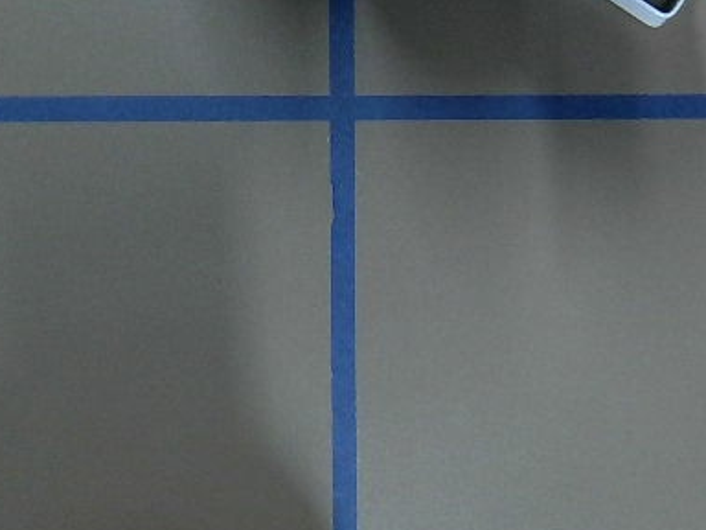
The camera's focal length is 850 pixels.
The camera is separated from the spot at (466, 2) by 34.6 cm.
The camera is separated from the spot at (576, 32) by 34.4 cm.
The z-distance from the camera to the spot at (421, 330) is 34.8 cm.
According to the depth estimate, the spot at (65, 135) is 35.3 cm from the camera.
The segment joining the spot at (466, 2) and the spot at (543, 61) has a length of 3.9 cm.
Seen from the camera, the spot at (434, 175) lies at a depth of 34.7 cm.
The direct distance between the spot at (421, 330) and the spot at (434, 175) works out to 6.4 cm.
